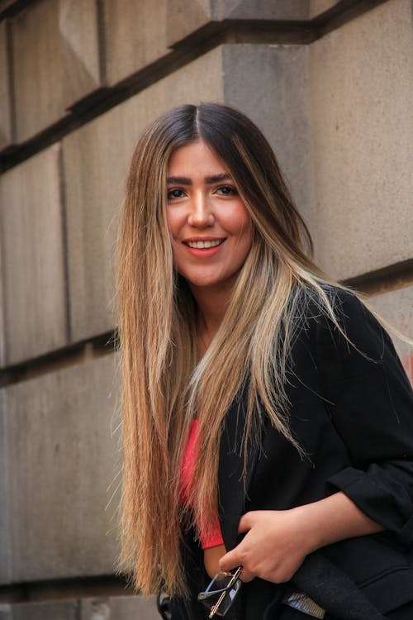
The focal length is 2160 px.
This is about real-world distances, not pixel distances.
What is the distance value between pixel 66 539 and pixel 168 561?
5.35 meters

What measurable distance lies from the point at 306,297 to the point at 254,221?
1.34 ft

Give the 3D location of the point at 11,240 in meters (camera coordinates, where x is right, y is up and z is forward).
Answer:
(-1.08, 0.39, 11.96)

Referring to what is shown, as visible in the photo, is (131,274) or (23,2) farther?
(23,2)

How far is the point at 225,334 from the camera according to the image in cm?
547

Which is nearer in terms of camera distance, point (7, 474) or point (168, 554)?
point (168, 554)

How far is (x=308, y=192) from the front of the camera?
28.1 ft

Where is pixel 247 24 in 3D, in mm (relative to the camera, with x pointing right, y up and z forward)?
(164, 1143, 8628)

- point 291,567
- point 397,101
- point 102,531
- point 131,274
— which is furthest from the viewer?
point 102,531

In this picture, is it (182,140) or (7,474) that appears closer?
(182,140)

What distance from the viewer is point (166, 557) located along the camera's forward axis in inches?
217

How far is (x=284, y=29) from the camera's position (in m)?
8.71

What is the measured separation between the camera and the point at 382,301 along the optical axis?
769 cm

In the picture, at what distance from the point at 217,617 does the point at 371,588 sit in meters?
0.87

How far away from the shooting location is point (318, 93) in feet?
28.1

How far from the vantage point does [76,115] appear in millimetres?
10818

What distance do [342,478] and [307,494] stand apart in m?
0.13

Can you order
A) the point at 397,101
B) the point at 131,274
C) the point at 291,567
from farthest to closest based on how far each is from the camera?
the point at 397,101 > the point at 131,274 > the point at 291,567

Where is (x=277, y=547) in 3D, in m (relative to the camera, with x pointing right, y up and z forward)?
(0.16, -0.53, 4.81)

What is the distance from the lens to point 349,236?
808 cm

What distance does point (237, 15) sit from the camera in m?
8.51

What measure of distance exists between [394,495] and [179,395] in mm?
1028

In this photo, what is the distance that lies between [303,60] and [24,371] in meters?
3.71
